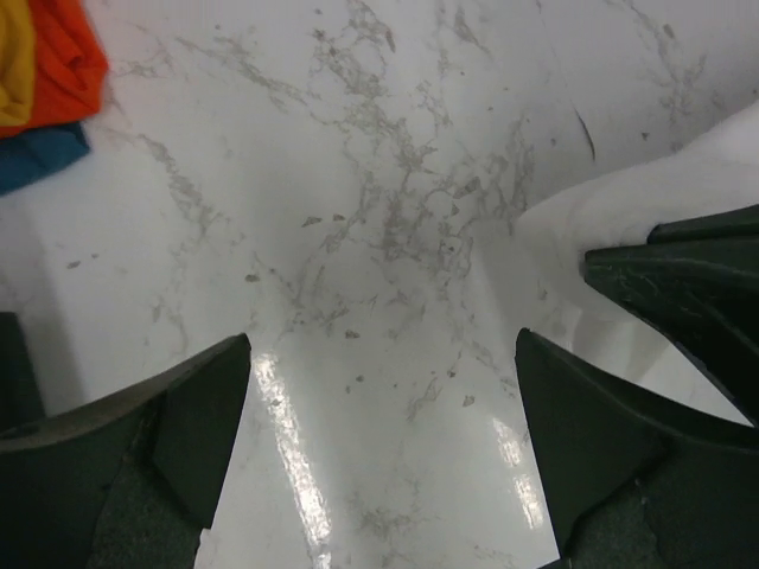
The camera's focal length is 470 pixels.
(1) how much further does the gripper need to advance to be level with the blue shirt near (40, 154)
Report lengths in cm.
Solution: 18.8
(2) What's the horizontal offset of the blue shirt near (40, 154) from the tool tip in this view (cm)?
Solution: 23.3 to the left
(3) In the approach direction, what's the distance between the fingertips and the white shirt near (629, 203) (cm)?
Solution: 3.8
(4) Tell me how much farther the gripper must advance to line up with the orange shirt near (65, 59). Report lengths in cm.
Solution: 24.1
(5) The white shirt near (629, 203) - right of the hand or not? Return a boolean.
Solution: true
(6) Which way to the orange shirt near (65, 59) from the tool tip, left or right?
Solution: left
